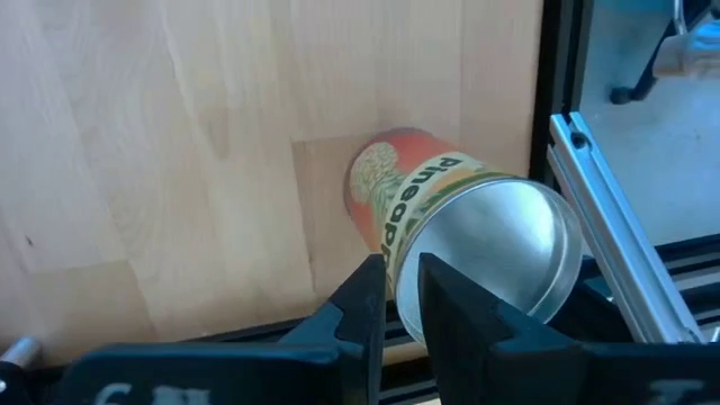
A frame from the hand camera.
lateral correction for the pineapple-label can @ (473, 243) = right
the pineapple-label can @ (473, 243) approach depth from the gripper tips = 2.0 centimeters
